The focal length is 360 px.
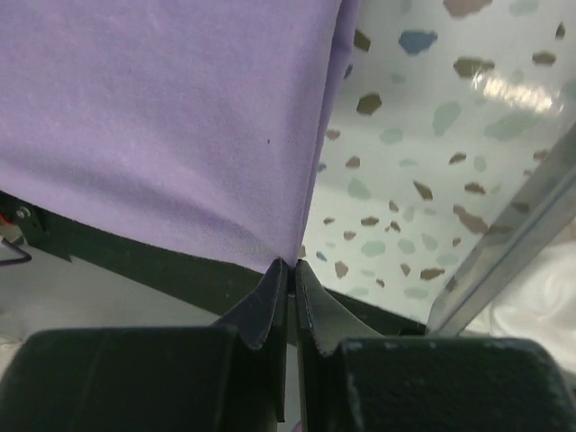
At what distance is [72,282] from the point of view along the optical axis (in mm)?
491

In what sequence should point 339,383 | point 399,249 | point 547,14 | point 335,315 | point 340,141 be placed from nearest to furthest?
point 339,383 < point 335,315 < point 547,14 < point 340,141 < point 399,249

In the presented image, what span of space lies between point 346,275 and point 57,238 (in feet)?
1.156

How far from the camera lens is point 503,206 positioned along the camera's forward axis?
0.226 metres

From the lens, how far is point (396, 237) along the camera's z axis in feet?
0.887

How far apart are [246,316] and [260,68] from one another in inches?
5.83

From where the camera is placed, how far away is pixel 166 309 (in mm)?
450

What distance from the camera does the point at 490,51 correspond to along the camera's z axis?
17.6 centimetres

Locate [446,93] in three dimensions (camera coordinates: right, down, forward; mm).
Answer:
(84, -71, 195)

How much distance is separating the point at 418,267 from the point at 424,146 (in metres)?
0.107

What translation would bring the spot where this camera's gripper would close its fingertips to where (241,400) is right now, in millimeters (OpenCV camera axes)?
(-5, 2, -110)

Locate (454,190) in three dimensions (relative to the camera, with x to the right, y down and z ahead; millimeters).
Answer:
(104, -20, 231)

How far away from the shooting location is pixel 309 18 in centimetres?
17.2

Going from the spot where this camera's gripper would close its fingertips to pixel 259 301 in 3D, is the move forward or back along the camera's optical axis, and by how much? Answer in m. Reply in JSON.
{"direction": "back", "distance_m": 0.054}

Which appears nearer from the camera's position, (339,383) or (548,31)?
(339,383)

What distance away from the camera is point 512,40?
0.561ft

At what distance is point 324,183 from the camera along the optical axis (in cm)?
26.0

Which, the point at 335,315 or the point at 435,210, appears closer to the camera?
the point at 335,315

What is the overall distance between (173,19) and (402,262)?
0.230 metres

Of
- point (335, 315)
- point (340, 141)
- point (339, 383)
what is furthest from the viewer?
point (340, 141)

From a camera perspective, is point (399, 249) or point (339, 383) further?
point (399, 249)

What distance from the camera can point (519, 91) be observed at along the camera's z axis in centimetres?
18.3

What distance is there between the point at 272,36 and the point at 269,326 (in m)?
0.159

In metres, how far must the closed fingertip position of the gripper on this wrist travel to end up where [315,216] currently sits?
0.137

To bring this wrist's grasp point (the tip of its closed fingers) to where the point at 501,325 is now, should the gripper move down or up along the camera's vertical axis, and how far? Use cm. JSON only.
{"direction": "down", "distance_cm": 4.8}

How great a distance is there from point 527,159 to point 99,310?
556mm

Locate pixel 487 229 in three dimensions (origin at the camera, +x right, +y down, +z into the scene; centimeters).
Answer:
(13.2, 0.5, 24.1)
